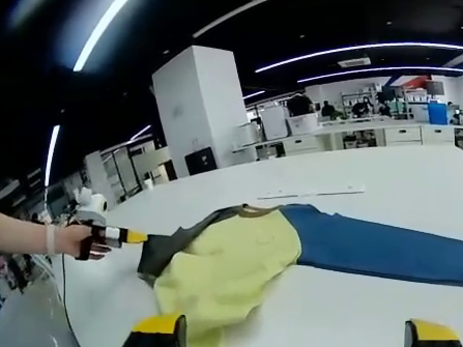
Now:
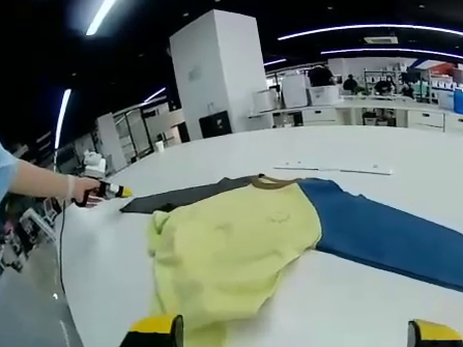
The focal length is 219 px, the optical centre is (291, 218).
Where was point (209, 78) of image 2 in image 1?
[192, 114]
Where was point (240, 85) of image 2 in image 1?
[222, 120]
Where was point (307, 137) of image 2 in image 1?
[287, 167]
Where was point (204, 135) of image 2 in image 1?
[190, 172]
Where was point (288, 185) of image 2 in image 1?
[270, 212]
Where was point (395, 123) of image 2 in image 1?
[375, 143]
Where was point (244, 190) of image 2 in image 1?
[232, 220]
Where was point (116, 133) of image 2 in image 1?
[104, 171]
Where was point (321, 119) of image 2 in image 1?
[302, 148]
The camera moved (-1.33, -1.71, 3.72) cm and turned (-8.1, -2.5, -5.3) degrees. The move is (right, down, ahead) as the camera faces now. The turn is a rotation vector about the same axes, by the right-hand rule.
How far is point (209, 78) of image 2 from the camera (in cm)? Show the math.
In image 1: (192, 114)
Lens distortion: too large to triangulate
Depth by eye ≈ 233.3 cm
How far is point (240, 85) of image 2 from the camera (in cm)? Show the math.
In image 1: (222, 120)
Lens distortion: too large to triangulate
Depth by eye ≈ 251.4 cm
